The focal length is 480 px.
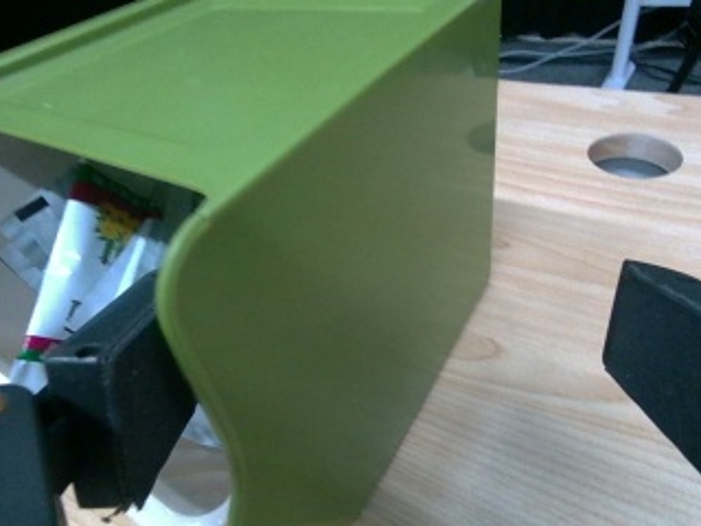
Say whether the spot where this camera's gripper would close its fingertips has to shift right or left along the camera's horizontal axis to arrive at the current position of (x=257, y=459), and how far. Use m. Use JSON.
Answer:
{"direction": "left", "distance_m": 0.030}

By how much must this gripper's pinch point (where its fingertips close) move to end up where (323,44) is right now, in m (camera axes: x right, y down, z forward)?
(-0.019, -0.063, 0.012)

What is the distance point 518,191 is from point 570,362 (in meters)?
0.116

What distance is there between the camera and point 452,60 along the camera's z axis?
0.399 feet

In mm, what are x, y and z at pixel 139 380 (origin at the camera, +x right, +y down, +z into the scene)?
(-29, 16, 66)

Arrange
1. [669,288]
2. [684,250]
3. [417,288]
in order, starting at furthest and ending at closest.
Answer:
[684,250]
[417,288]
[669,288]

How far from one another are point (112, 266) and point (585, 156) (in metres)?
0.260

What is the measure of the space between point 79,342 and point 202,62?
9.4cm

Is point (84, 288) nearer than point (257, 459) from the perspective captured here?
No

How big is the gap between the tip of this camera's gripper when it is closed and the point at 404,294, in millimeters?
24

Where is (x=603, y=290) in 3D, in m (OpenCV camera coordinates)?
(0.112, 0.012, 0.207)

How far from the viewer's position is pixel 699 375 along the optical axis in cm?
7.0

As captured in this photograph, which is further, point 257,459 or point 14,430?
point 257,459

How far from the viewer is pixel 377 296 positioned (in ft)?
0.397

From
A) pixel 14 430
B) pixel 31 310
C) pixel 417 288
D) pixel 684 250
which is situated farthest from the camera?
pixel 684 250

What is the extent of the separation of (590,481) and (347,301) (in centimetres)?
10.9

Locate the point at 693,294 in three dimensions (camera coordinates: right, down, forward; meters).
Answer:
(0.055, 0.005, 0.074)

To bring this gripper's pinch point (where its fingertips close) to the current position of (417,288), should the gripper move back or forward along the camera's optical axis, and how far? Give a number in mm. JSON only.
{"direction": "forward", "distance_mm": 31}

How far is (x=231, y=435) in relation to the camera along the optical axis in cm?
8.5

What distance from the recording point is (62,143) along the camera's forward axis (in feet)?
0.303

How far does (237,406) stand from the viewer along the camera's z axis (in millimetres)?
85

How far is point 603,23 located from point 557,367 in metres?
2.039

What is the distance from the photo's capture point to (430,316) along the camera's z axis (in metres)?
0.160

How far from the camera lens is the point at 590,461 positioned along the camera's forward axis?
0.156m

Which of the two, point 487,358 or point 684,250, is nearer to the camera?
point 487,358

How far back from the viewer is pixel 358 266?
4.28 inches
